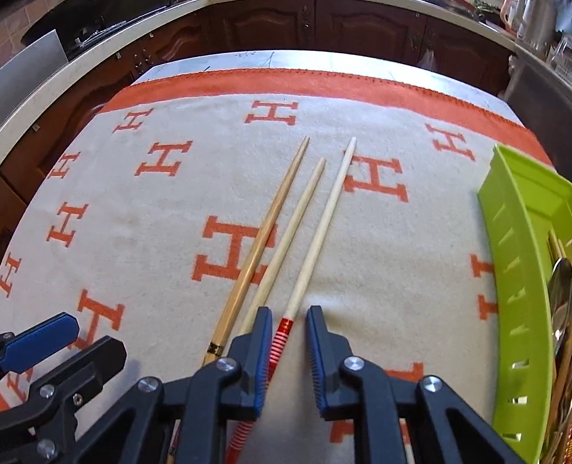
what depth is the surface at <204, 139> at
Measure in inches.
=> Approximately 8.3 inches
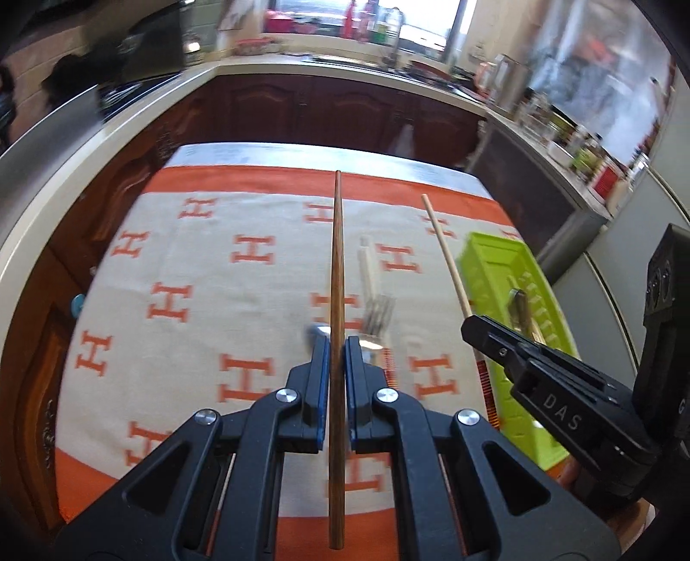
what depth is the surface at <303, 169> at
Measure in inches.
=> Approximately 16.4 inches
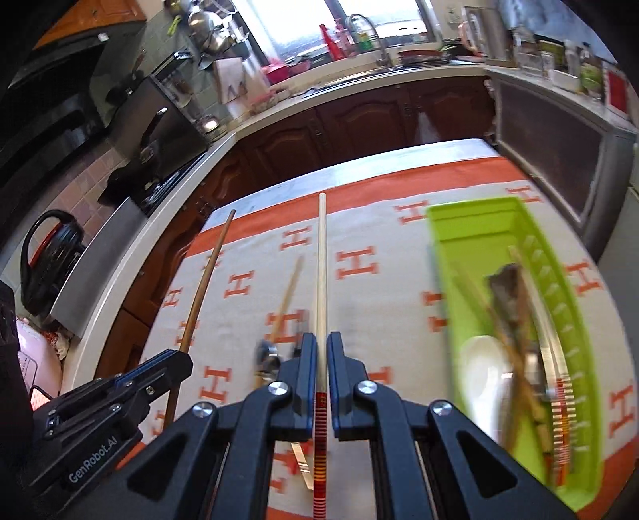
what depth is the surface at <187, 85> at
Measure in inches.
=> Approximately 30.2 inches
